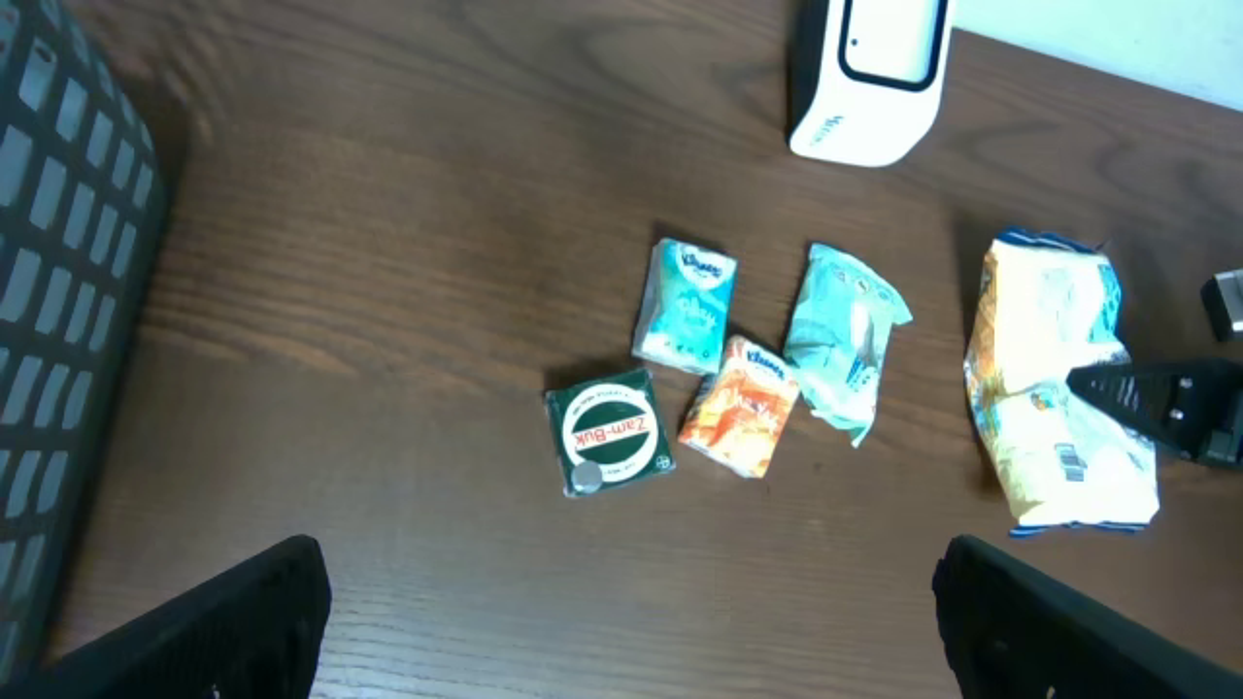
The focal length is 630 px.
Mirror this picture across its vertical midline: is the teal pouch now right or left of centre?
Left
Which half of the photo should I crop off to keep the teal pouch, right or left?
Left
